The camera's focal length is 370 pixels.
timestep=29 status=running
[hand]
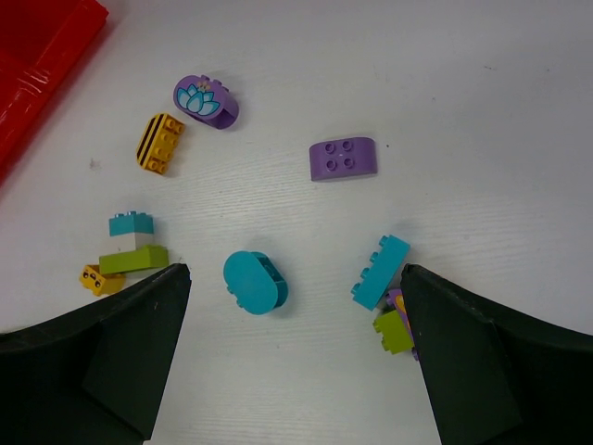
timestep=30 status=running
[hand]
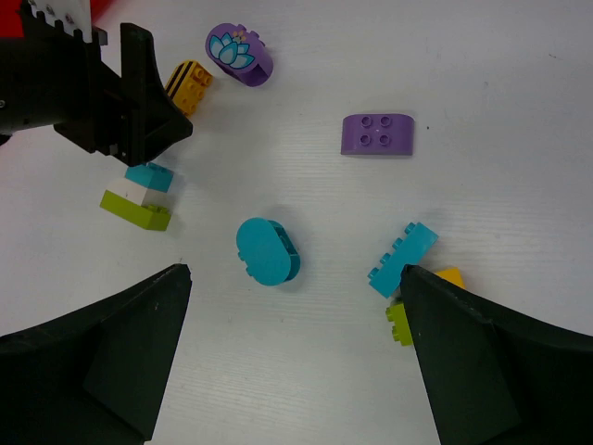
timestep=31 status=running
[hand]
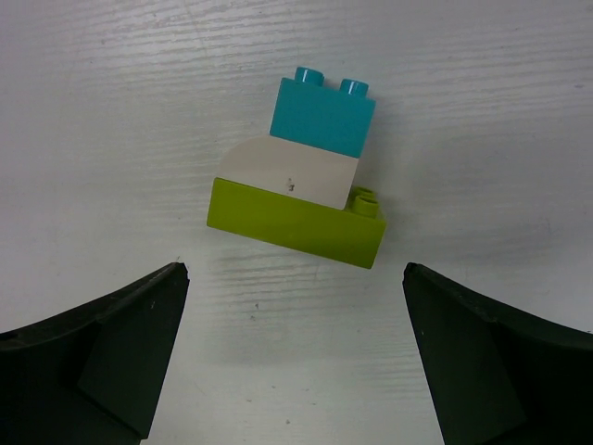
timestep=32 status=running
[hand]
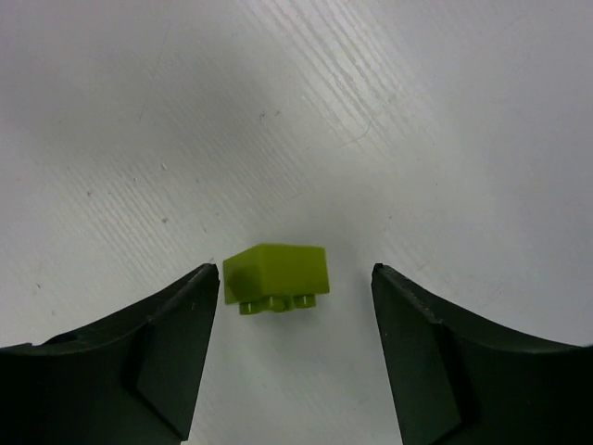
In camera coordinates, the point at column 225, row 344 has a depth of seven inches.
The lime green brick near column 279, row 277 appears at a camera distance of six inches.
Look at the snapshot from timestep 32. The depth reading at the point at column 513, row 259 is seven inches.
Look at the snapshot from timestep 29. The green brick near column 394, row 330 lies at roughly twelve inches from the camera.
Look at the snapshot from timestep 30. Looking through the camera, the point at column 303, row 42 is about fourteen inches away.
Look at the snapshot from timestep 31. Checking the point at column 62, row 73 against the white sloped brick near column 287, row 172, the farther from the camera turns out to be the point at column 62, row 73.
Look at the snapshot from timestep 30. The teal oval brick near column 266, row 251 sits twelve inches from the camera.
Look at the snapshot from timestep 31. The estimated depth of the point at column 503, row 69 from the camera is five inches.
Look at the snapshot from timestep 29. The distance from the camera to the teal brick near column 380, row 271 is twelve inches.
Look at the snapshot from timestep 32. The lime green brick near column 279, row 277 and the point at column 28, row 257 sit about five inches from each other.
